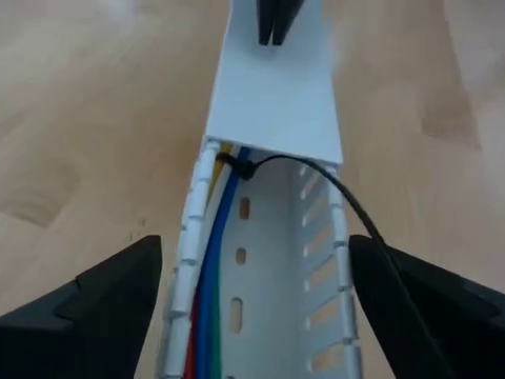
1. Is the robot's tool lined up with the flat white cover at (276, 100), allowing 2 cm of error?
no
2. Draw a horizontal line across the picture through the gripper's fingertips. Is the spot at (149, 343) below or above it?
below
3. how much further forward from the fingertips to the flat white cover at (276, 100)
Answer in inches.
1.6
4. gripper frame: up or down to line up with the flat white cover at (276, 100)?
up
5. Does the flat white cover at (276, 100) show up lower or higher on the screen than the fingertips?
higher
